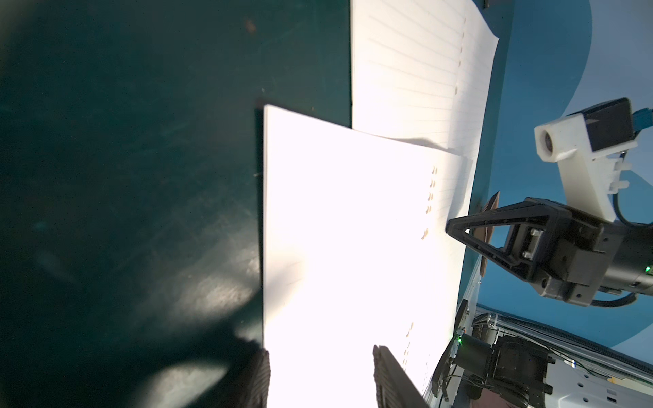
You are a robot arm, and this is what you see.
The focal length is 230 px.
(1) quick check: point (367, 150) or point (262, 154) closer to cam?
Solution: I'd say point (262, 154).
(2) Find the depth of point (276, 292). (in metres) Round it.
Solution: Around 0.09 m.
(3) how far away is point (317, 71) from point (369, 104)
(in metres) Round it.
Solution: Best guess: 0.04 m.
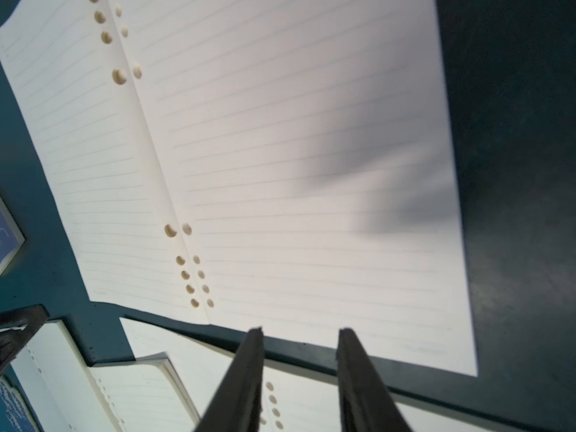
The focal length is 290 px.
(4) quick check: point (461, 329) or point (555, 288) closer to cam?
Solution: I'd say point (555, 288).
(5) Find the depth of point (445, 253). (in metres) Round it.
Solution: Around 0.11 m.
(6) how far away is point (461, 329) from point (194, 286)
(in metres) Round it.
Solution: Best guess: 0.15 m.
